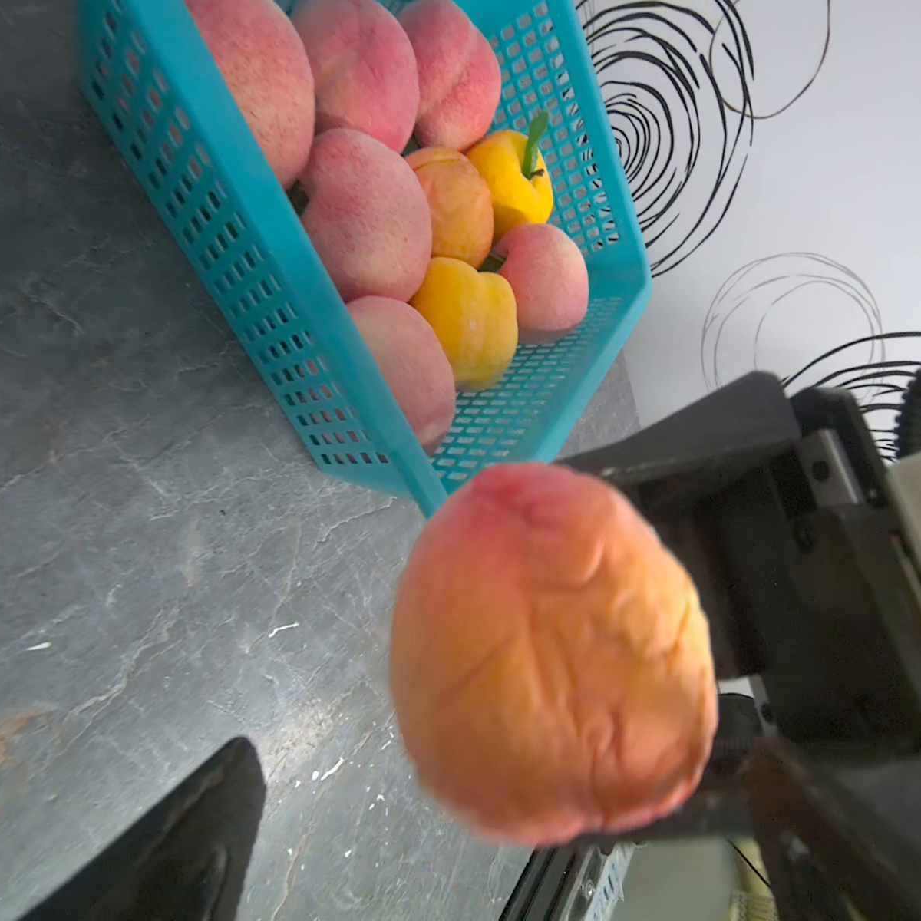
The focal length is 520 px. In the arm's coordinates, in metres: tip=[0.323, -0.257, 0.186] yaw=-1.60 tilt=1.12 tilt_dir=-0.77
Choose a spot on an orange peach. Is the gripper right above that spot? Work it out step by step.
Orange peach: at (550, 650)
Spot straight below the gripper: (502, 757)
Error right in the picture ~ -0.006 m (measured in the arm's xy plane; from this camera angle, the point appears right of the landing spot)
Error up in the picture ~ 0.019 m
Picture right, in the arm's axes = (cos(yaw), sin(yaw)) = (cos(-1.60), sin(-1.60)) = (-0.029, -1.000)
Picture up, in the arm's axes = (-sin(yaw), cos(yaw)) = (1.000, -0.029)
Move = error right * picture right + error up * picture up = -0.006 * (-0.029, -1.000) + 0.019 * (1.000, -0.029) = (0.019, 0.005) m
Goal = tip + move = (0.323, -0.257) + (0.019, 0.005) = (0.342, -0.252) m
Length of the move = sqrt(0.019**2 + 0.005**2) = 0.01965 m
Lined up (within 0.02 m)? 0.01965 < 0.02, so yes
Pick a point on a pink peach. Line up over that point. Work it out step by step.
Pink peach: at (366, 216)
Spot straight below the gripper: (502, 757)
Error right in the picture ~ 0.041 m (measured in the arm's xy plane; from this camera angle, the point appears left of the landing spot)
Error up in the picture ~ 0.186 m
Picture right, in the arm's axes = (cos(yaw), sin(yaw)) = (cos(-1.60), sin(-1.60)) = (-0.029, -1.000)
Picture up, in the arm's axes = (-sin(yaw), cos(yaw)) = (1.000, -0.029)
Move = error right * picture right + error up * picture up = 0.041 * (-0.029, -1.000) + 0.186 * (1.000, -0.029) = (0.185, -0.046) m
Goal = tip + move = (0.323, -0.257) + (0.185, -0.046) = (0.508, -0.303) m
Length of the move = sqrt(0.185**2 + (-0.046)**2) = 0.191 m
Lined up before moving (within 0.02 m)? 0.191 >= 0.02, so no
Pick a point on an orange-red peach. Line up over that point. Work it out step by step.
Orange-red peach: at (361, 55)
Spot straight below the gripper: (502, 757)
Error right in the picture ~ 0.033 m (measured in the arm's xy plane; from this camera angle, the point appears left of the landing spot)
Error up in the picture ~ 0.269 m
Picture right, in the arm's axes = (cos(yaw), sin(yaw)) = (cos(-1.60), sin(-1.60)) = (-0.029, -1.000)
Picture up, in the arm's axes = (-sin(yaw), cos(yaw)) = (1.000, -0.029)
Move = error right * picture right + error up * picture up = 0.033 * (-0.029, -1.000) + 0.269 * (1.000, -0.029) = (0.268, -0.041) m
Goal = tip + move = (0.323, -0.257) + (0.268, -0.041) = (0.591, -0.298) m
Length of the move = sqrt(0.268**2 + (-0.041)**2) = 0.271 m
Lined up before moving (within 0.02 m)? 0.271 >= 0.02, so no
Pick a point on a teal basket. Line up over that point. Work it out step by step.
Teal basket: at (223, 244)
Spot straight below the gripper: (502, 757)
Error right in the picture ~ -0.007 m
Error up in the picture ~ 0.157 m
Picture right, in the arm's axes = (cos(yaw), sin(yaw)) = (cos(-1.60), sin(-1.60)) = (-0.029, -1.000)
Picture up, in the arm's axes = (-sin(yaw), cos(yaw)) = (1.000, -0.029)
Move = error right * picture right + error up * picture up = -0.007 * (-0.029, -1.000) + 0.157 * (1.000, -0.029) = (0.157, 0.002) m
Goal = tip + move = (0.323, -0.257) + (0.157, 0.002) = (0.480, -0.255) m
Length of the move = sqrt(0.157**2 + 0.002**2) = 0.157 m
Lined up before moving (within 0.02 m)? 0.157 >= 0.02, so no
